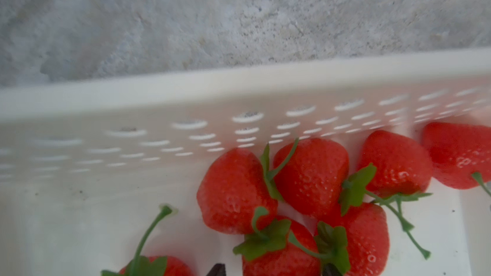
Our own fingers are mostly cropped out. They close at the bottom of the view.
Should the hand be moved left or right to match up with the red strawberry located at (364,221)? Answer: Right
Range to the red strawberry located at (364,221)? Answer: 95 mm
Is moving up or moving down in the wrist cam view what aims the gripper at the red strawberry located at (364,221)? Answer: Up
